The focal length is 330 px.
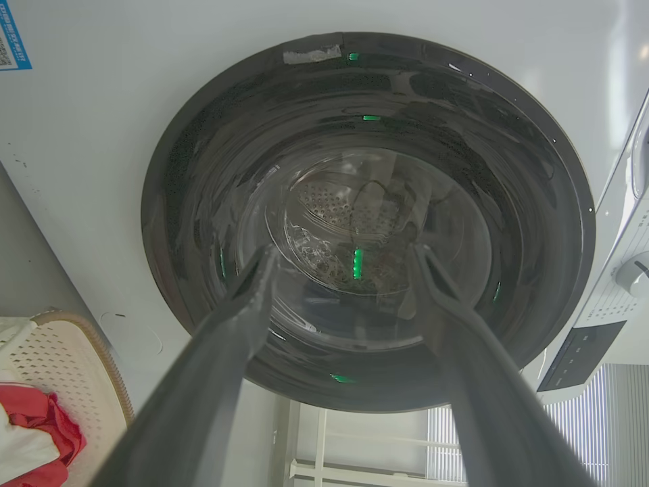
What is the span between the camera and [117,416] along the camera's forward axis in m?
0.51

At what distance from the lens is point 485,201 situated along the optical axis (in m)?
0.33

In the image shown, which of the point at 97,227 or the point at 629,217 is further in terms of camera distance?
the point at 97,227

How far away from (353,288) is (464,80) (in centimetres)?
32.8

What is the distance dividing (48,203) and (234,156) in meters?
0.31

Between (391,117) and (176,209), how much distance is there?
25.1 centimetres

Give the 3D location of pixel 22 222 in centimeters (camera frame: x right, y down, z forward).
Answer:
(-43.3, -3.0, 49.1)

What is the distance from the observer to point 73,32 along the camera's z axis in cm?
32.2

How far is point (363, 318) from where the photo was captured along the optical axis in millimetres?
504

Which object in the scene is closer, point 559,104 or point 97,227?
point 559,104

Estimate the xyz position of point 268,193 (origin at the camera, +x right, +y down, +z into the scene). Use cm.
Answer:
(-6.6, -5.9, 39.3)

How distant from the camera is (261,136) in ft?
1.06

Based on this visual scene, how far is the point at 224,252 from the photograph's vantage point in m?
0.42

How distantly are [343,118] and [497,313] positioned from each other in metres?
0.29

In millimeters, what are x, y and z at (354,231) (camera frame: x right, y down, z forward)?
(41, -16, 446)

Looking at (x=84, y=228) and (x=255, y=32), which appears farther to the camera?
(x=84, y=228)

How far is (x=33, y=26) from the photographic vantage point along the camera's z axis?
326mm

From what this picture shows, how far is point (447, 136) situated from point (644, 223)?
26.1 centimetres

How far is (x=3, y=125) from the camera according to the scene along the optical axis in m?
0.40

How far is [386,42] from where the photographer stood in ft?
0.83

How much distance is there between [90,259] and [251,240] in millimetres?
267
